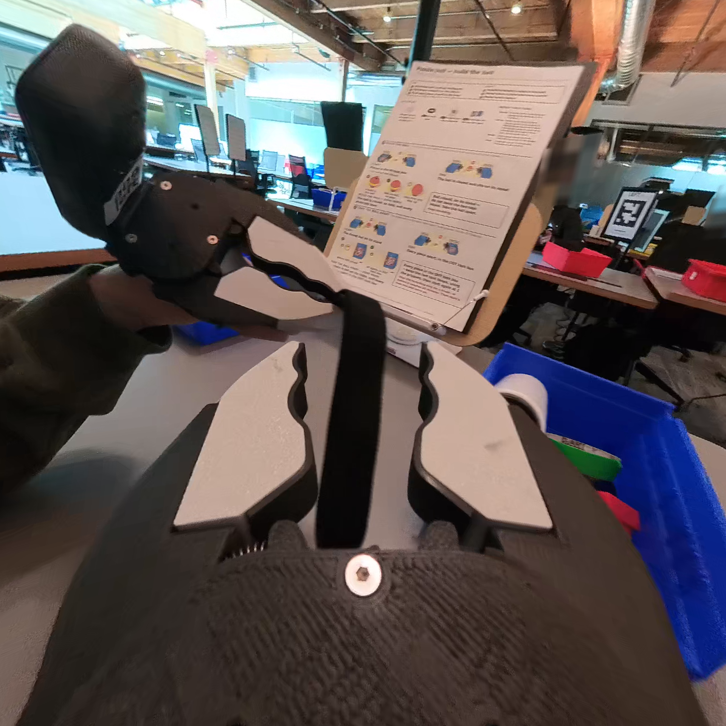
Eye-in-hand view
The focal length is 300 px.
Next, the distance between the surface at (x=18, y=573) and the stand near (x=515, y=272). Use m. 0.603 m
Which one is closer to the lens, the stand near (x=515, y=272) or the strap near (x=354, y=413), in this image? the strap
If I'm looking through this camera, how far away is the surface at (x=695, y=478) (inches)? 11.2 in
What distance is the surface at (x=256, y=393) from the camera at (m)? 0.095 m
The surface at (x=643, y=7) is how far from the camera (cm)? 289.6 cm
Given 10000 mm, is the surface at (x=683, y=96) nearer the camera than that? yes
